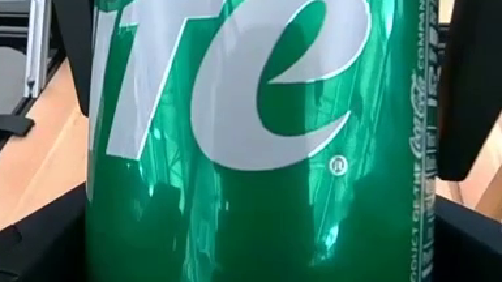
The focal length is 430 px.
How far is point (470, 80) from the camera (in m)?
0.068
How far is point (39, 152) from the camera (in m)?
0.472
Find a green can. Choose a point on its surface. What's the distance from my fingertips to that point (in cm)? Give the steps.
Where the fingertips would meet: pixel (248, 187), depth ≈ 10.9 cm
Green can: pixel (266, 75), depth ≈ 5.8 cm
Forward = object depth - fingertip depth = 5.8 - 10.9 = -5.1 cm
Right of the fingertips ≈ -0.2 cm
Down from the fingertips ≈ -2.4 cm
Straight-line distance = sqrt(forward^2 + right^2 + down^2) = sqrt((-5.1)^2 + (-0.2)^2 + (-2.4)^2) = 5.6 cm
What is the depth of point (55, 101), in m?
0.537
